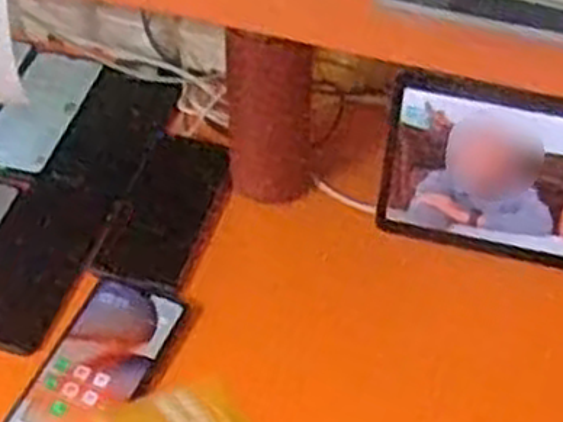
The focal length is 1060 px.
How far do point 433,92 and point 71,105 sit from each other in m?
0.341

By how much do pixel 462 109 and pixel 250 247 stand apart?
0.650 ft

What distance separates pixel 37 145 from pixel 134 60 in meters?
0.126

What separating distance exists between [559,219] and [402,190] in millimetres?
121

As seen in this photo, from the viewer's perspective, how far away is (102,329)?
2.564 ft

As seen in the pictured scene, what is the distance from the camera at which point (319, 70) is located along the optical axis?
3.163ft

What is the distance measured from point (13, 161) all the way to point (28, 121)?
0.143ft

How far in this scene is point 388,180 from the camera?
0.821 m

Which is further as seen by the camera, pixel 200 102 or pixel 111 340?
pixel 200 102

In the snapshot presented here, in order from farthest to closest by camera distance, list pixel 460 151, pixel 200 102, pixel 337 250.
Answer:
pixel 200 102
pixel 337 250
pixel 460 151

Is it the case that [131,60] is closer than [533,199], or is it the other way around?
[533,199]

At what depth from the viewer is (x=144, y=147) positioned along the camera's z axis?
3.050 ft

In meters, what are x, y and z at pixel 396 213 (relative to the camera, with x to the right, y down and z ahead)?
(0.092, 0.002, 0.842)

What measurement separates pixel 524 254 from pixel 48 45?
0.480m

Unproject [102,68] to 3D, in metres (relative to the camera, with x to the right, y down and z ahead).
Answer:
(-0.163, -0.129, 0.965)

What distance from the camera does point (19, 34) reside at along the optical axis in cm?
100.6

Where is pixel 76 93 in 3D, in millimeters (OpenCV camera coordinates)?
(-184, -105, 946)

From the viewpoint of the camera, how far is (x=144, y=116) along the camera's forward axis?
94.1cm

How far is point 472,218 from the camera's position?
2.698 feet

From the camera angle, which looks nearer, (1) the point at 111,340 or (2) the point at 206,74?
(1) the point at 111,340

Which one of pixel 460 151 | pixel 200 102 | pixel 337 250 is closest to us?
pixel 460 151

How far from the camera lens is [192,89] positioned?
952 mm

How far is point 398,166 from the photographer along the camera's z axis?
810 millimetres
